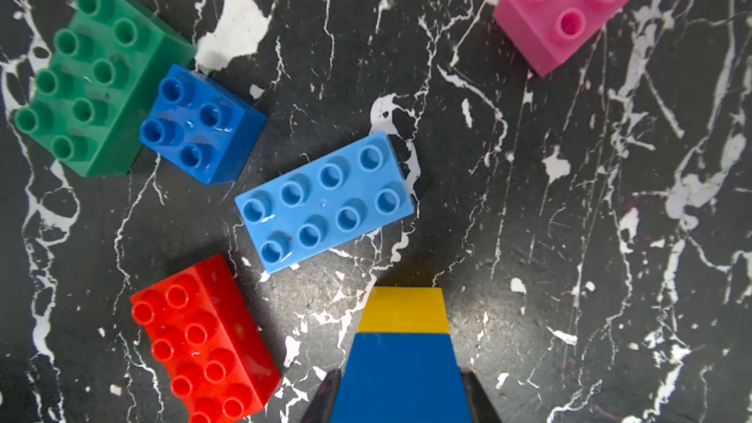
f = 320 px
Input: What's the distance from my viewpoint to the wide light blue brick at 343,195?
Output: about 4.9 in
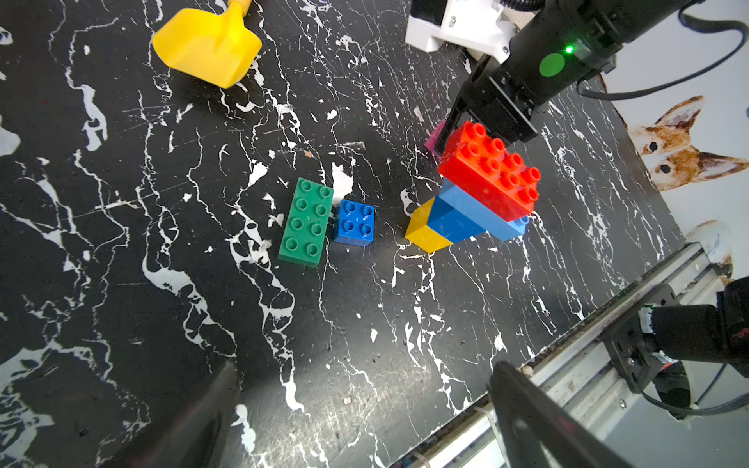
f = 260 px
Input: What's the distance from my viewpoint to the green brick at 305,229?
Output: about 8.1 in
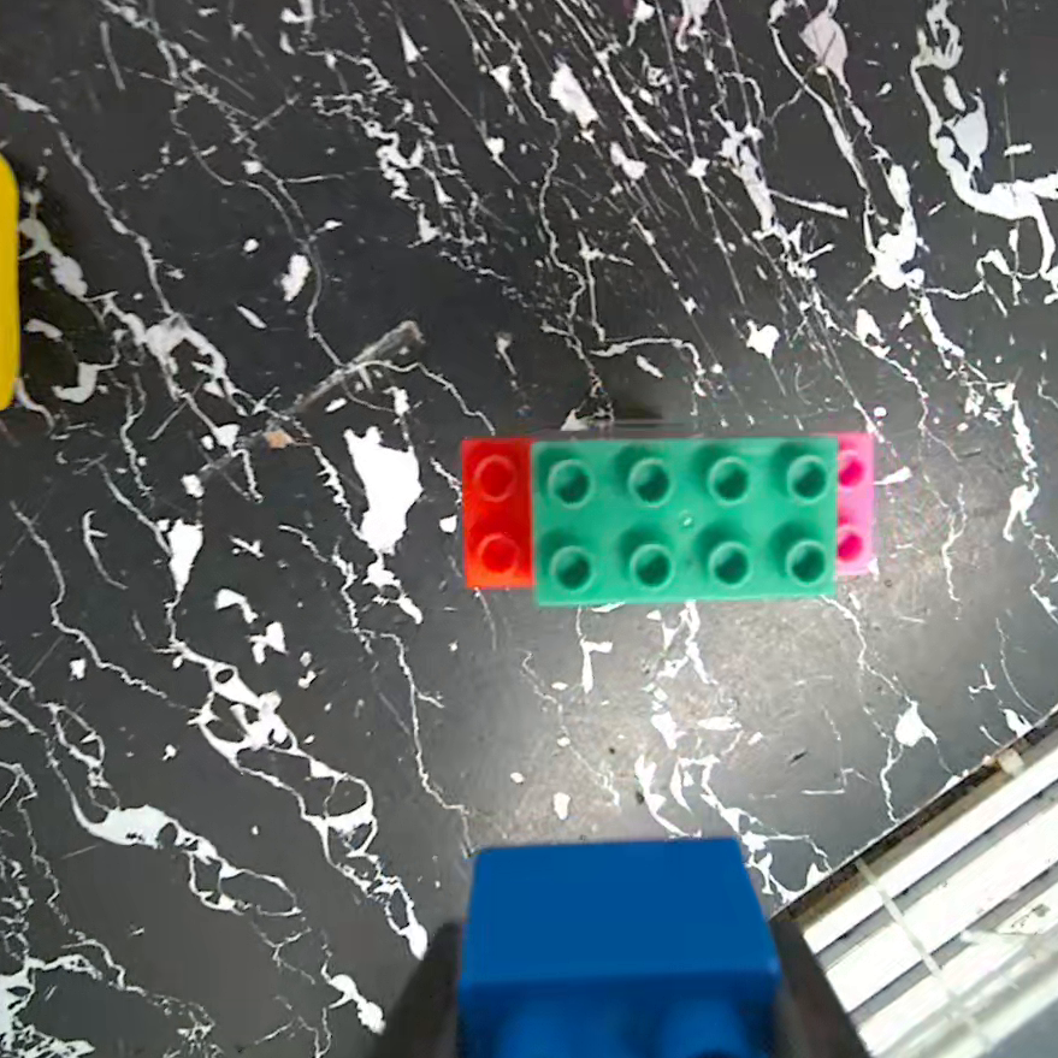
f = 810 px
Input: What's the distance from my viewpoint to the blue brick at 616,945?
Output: about 3.2 in
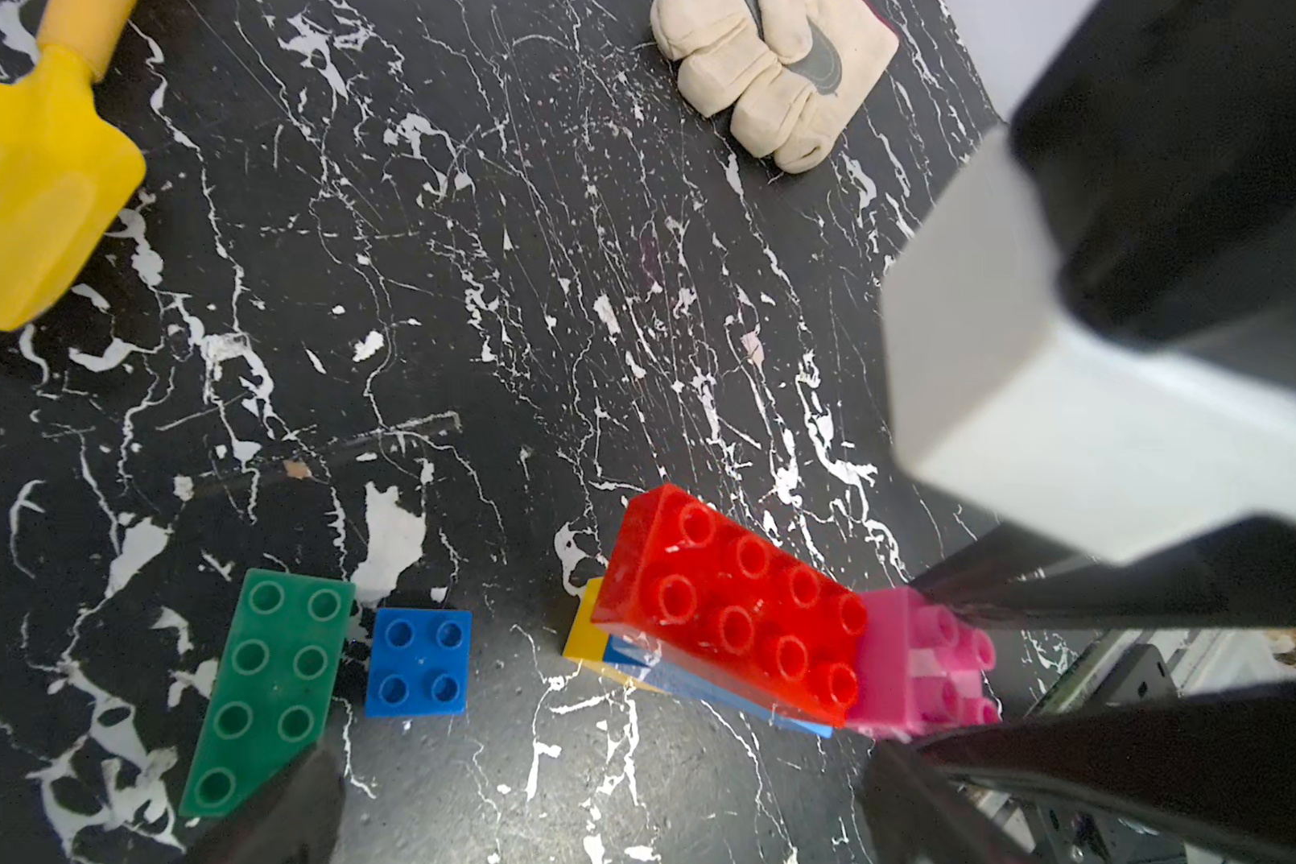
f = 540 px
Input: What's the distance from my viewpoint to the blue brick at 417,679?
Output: about 6.9 in
